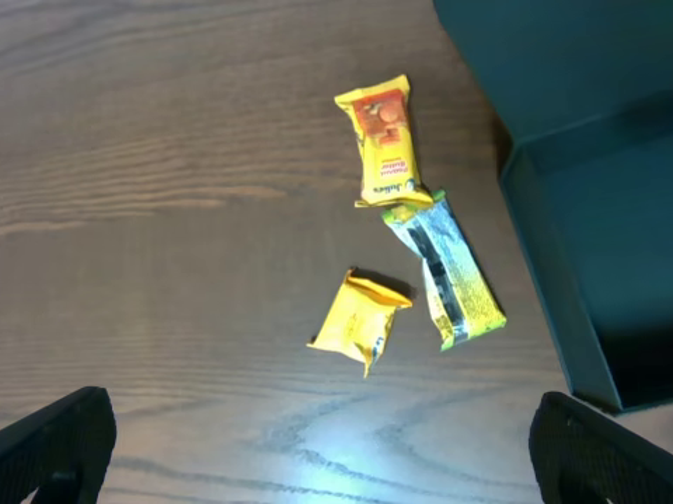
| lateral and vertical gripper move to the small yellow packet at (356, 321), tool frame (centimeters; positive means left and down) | -3.0, 13.8 |
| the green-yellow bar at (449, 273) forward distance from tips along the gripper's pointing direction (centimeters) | 24.0 |
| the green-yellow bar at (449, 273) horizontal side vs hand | right |
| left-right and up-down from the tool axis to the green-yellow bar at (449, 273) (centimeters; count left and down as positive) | -10.1, 9.9 |
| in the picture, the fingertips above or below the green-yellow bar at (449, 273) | below |
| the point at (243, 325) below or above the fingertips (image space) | above |
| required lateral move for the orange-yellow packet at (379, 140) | right |
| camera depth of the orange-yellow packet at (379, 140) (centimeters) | 38.0 |
